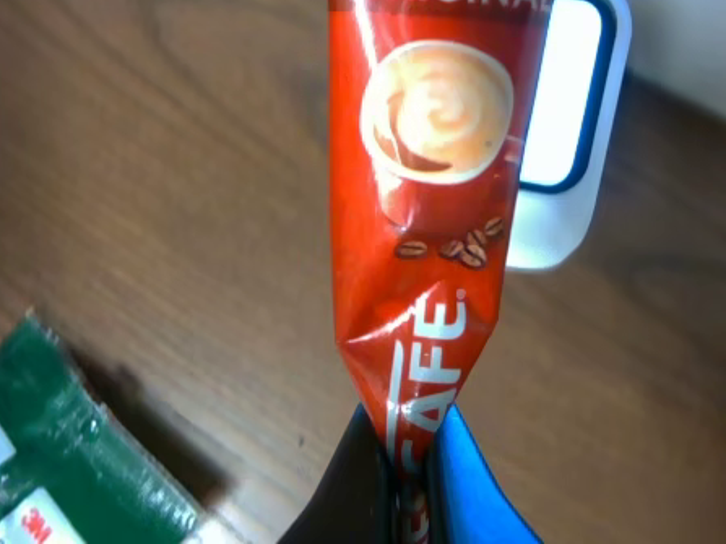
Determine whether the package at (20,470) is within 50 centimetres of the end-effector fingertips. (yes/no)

Yes

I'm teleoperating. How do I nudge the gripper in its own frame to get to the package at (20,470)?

17.6 centimetres to the left / 12.4 centimetres down / 10.6 centimetres forward

